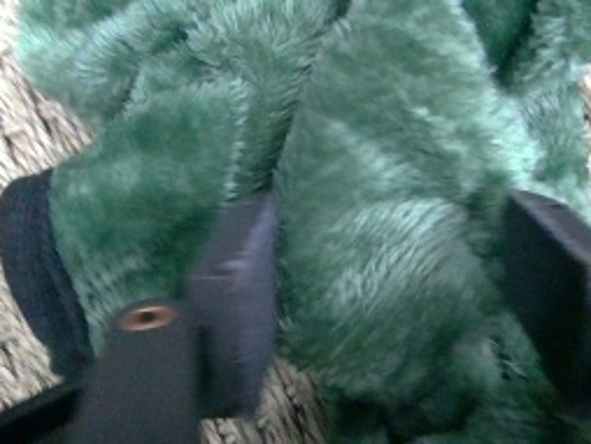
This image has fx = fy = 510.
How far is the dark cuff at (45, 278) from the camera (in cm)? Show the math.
True size: about 1.2 cm
Opposite edges: (9, 287), (66, 273)
Apparent size = sqrt((66 - 9)^2 + (287 - 273)^2) = 59 px
Depth = focal length * true size / apparent size = 510 * 1.2 / 59 = 10.4 cm
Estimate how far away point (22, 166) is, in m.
0.144
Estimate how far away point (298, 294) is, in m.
0.097
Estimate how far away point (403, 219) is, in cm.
9.6
